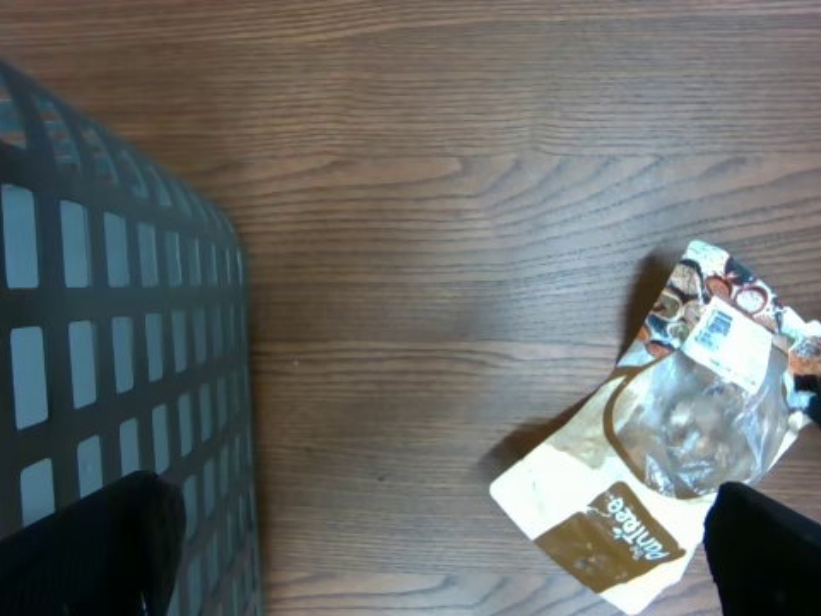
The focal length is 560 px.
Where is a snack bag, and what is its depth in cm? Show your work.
Pixel: (688, 425)
Edge pixels: (569, 570), (787, 307)
Span in pixels = sqrt((787 - 569)^2 + (570 - 307)^2) = 342 px
Actual span: about 20.8 cm
Depth = focal length * actual span / span in pixels = 560 * 20.8 / 342 = 34.1 cm
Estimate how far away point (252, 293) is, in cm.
38.0
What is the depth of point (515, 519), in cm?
33.6
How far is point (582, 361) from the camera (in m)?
0.372
